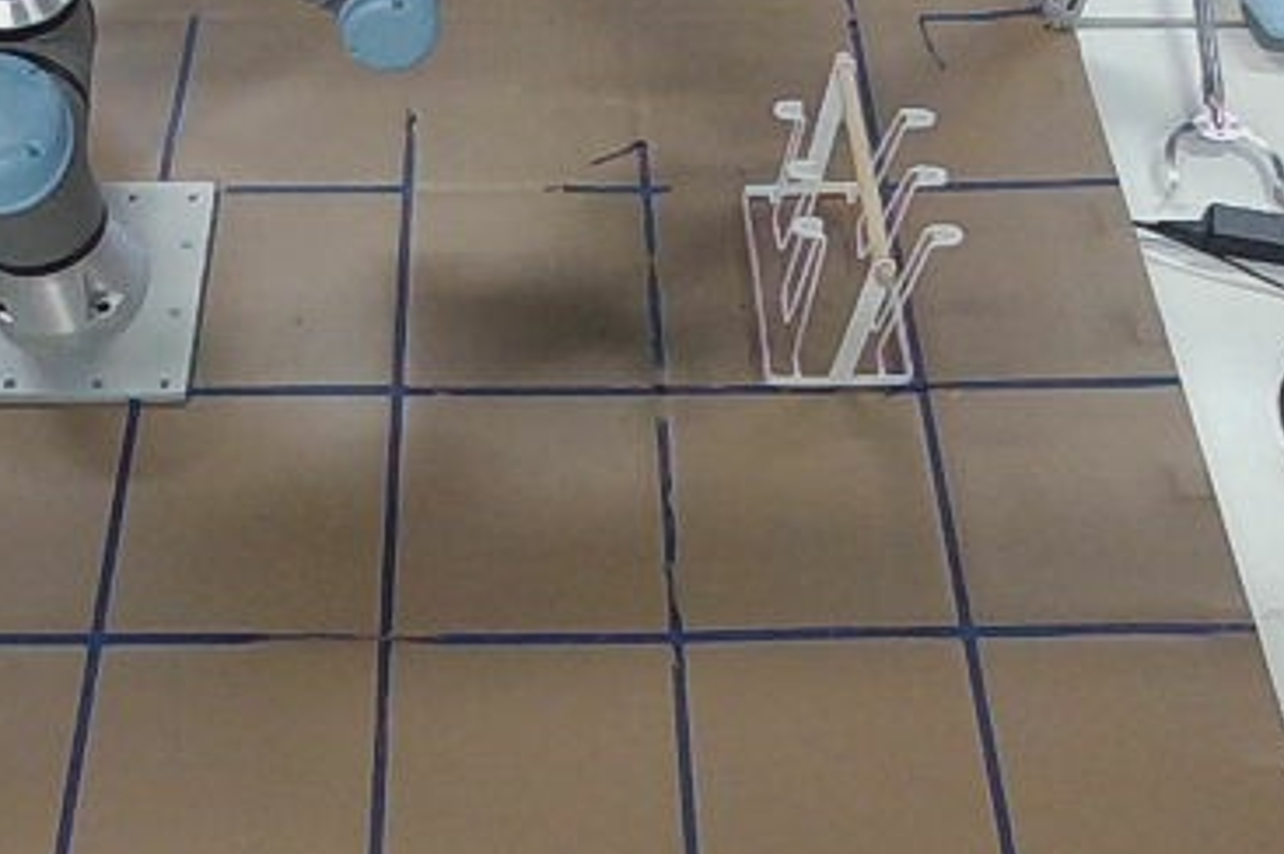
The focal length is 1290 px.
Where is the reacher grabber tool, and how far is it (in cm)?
(1215, 127), 141.1 cm
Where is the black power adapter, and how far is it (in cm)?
(1275, 236), 134.2 cm
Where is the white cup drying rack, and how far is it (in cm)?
(837, 278), 123.5 cm
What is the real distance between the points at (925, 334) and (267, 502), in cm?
62.3
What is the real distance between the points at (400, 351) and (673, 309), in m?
0.261
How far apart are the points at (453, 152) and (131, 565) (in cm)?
53.1
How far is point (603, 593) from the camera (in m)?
1.083
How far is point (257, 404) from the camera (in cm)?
118.0
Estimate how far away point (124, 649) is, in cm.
105.9
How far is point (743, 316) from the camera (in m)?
1.217
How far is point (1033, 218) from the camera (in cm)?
126.8
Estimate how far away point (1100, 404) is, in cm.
116.4
